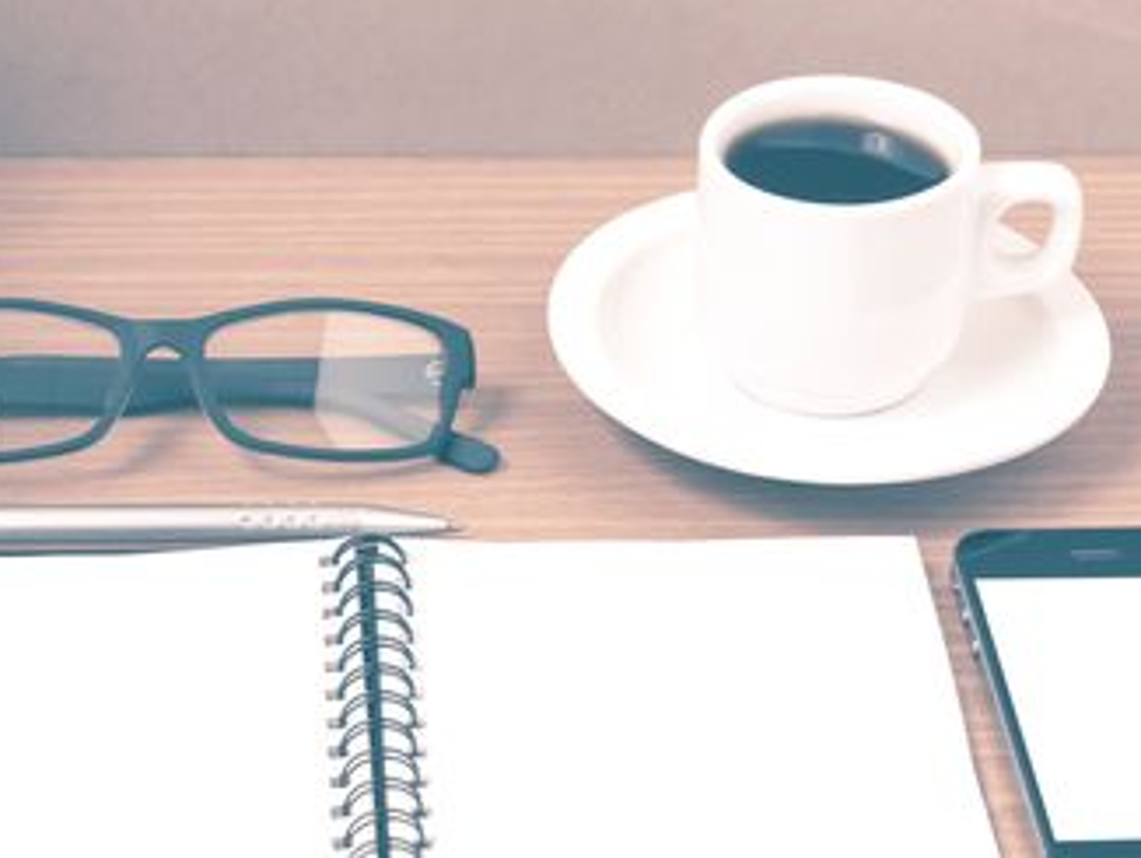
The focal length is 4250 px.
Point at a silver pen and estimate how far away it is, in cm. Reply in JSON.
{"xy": [103, 527], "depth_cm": 94.2}
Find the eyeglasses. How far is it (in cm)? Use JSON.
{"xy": [124, 369], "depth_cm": 99.7}
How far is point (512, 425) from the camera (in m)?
0.995
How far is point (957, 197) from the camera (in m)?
0.938
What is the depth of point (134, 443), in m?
0.991
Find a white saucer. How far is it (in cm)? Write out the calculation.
Pixel: (761, 439)
Endpoints: (551, 334), (1083, 411)
Size in the image = sqrt((1083 - 551)^2 + (411 - 334)^2) = 538 px
Physical size ≈ 12.4 cm
Distance from the camera = focal length * physical size / size in the image = 4250 * 12.4 / 538 = 98.0 cm
